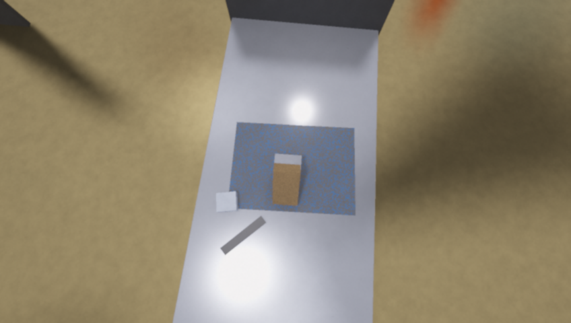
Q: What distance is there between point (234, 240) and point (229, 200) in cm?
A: 13.7
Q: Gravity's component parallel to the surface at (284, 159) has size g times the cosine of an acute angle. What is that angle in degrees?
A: 90
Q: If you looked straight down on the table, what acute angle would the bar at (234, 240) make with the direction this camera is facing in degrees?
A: 52
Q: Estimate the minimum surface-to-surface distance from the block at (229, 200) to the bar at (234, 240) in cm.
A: 6.3
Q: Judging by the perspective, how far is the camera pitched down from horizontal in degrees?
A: 74
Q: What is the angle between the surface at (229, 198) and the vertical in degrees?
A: 90
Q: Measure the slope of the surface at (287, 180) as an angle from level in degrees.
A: 52
